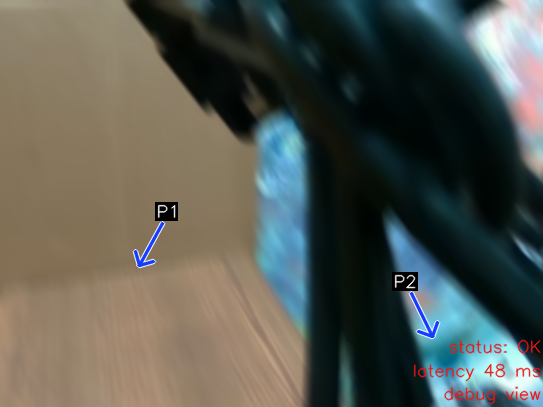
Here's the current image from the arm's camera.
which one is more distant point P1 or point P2 Point P2
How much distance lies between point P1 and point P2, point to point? 66.2 centimeters
